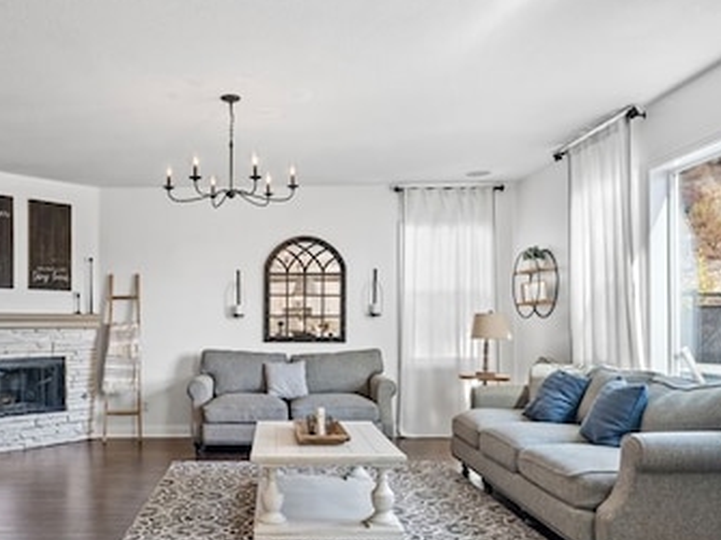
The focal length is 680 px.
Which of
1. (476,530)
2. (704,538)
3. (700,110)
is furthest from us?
(700,110)

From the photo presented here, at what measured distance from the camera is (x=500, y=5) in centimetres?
335

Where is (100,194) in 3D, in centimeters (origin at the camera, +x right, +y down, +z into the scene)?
(-277, -80, 706)

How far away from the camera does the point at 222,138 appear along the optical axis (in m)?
5.31

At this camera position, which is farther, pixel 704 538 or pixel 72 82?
pixel 72 82

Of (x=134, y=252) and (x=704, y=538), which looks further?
(x=134, y=252)

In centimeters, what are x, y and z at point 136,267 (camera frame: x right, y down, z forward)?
(-238, -2, 704)

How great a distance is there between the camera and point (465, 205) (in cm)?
749

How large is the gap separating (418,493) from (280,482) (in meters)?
0.95

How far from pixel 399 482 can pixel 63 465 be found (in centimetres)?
276

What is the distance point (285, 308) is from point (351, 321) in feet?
2.37

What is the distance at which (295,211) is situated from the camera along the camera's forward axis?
7.31 metres

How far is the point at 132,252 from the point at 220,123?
2683mm

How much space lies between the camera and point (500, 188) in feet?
24.7

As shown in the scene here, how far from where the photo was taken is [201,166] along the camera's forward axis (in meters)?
6.07

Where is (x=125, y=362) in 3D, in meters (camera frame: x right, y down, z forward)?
(-2.43, 0.95, 6.75)

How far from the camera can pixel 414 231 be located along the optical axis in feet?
24.3

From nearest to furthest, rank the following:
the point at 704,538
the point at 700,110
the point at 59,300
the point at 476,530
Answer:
the point at 704,538 < the point at 476,530 < the point at 700,110 < the point at 59,300

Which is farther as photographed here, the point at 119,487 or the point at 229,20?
the point at 119,487

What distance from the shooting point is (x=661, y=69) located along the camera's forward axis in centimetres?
436

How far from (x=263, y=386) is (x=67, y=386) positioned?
6.52 ft

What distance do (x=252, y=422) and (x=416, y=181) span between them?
9.90ft

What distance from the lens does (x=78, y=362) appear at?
662cm
